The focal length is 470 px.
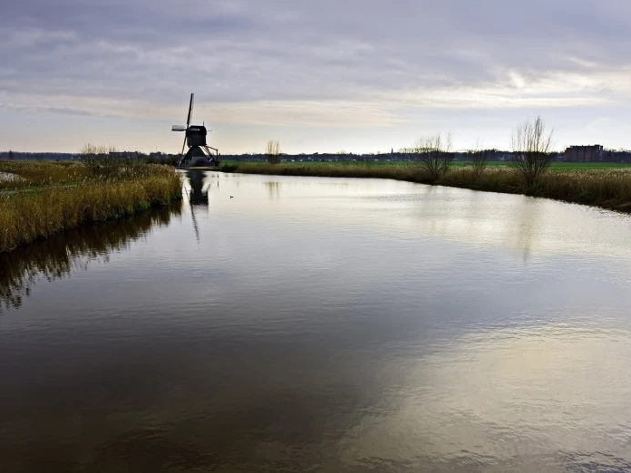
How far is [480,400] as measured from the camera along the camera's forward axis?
5.00 metres

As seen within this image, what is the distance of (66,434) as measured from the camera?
4.40 metres

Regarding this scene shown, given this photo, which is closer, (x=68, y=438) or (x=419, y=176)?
(x=68, y=438)

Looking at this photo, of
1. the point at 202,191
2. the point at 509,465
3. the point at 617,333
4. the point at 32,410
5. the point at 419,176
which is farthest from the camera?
the point at 419,176

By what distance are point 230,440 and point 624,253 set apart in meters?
12.4

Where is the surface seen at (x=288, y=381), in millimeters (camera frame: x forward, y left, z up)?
(5404, 309, -1681)

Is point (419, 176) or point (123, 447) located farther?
point (419, 176)

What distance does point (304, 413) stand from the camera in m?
4.73

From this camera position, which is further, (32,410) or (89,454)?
(32,410)

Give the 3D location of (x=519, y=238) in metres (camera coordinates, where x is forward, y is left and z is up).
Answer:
(14.86, -6.48, -0.07)

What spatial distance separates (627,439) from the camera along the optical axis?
434 cm

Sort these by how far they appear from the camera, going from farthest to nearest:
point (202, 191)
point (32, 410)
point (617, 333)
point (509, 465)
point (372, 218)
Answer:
1. point (202, 191)
2. point (372, 218)
3. point (617, 333)
4. point (32, 410)
5. point (509, 465)

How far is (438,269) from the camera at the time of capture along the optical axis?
1074cm

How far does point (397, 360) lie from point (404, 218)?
549 inches

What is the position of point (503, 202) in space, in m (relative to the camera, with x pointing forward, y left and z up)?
(26.70, -10.71, 1.94)

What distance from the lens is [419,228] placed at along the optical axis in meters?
16.8

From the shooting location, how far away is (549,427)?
4.52 m

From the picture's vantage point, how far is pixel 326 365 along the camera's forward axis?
5822 mm

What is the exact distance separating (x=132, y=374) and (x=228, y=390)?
128cm

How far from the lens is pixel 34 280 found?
1015 centimetres

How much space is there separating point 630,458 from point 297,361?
11.5 ft

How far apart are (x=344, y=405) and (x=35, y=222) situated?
1303 cm

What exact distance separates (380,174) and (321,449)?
179 feet
